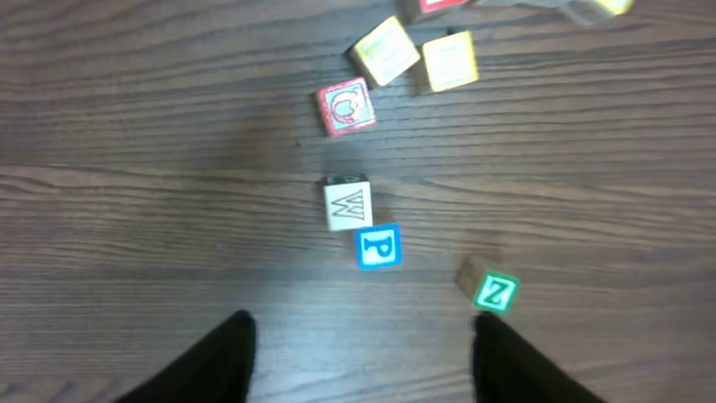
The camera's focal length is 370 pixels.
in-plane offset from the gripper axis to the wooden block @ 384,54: 15 millimeters to the right; 56 millimeters up.
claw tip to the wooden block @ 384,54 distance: 169 millimeters.
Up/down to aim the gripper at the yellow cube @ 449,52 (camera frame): Up.
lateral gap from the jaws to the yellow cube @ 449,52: 54 millimeters to the right.
